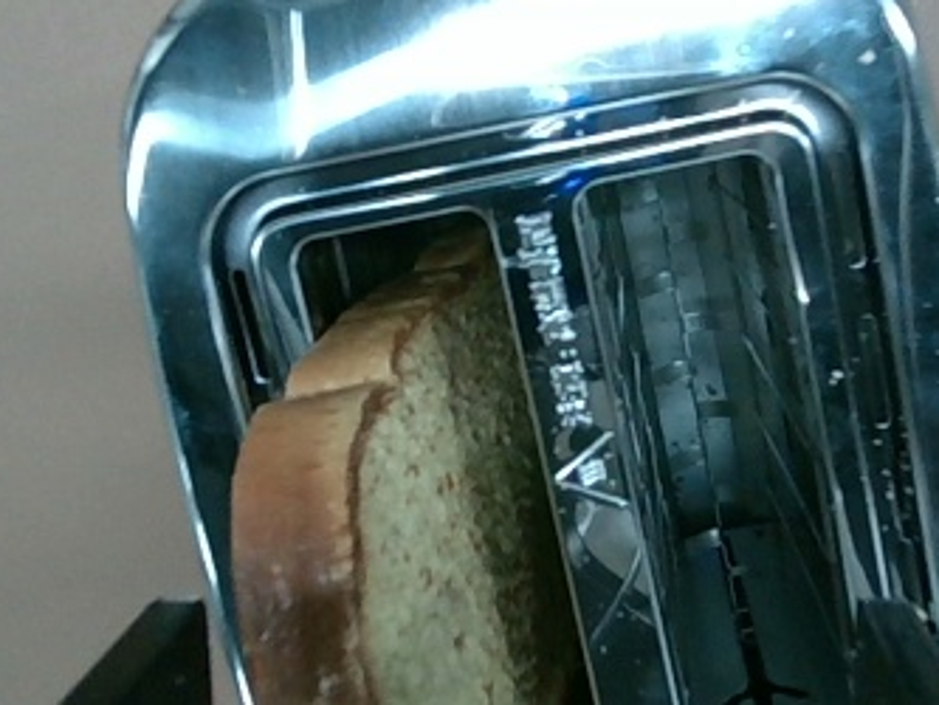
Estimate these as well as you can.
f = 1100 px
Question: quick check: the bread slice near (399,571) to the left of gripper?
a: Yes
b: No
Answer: a: Yes

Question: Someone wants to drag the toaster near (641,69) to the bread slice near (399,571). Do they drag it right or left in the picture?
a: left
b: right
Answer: a: left

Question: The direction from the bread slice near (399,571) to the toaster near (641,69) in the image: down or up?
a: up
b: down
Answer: a: up

